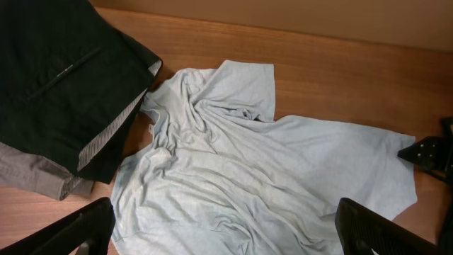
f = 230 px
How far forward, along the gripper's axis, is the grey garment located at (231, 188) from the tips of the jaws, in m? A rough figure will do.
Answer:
0.28 metres
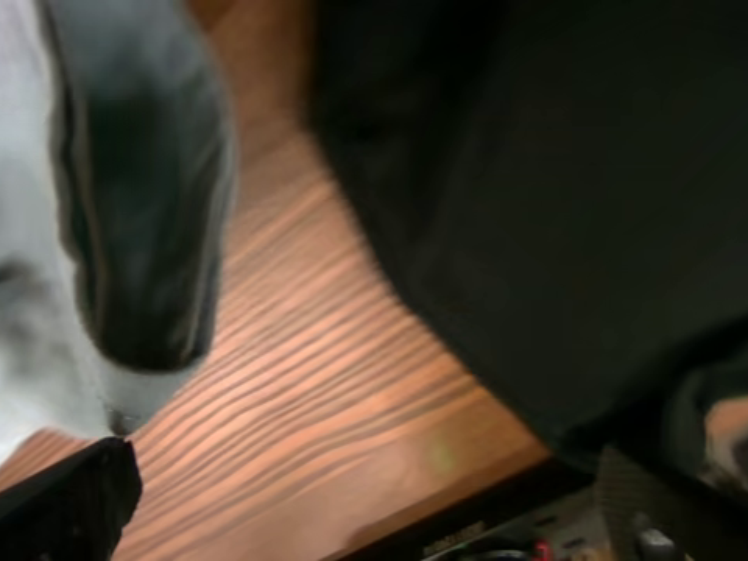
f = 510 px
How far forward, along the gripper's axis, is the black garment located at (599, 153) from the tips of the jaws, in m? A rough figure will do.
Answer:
0.12 metres
